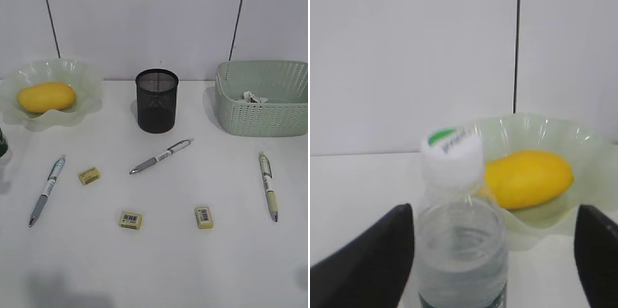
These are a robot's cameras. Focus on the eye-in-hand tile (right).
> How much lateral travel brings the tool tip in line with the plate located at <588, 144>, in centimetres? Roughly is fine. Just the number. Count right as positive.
+12
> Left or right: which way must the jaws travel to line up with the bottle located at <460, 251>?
left
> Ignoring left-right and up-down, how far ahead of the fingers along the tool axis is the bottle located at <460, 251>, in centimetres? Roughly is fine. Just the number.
4
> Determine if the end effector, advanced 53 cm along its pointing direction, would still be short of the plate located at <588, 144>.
no
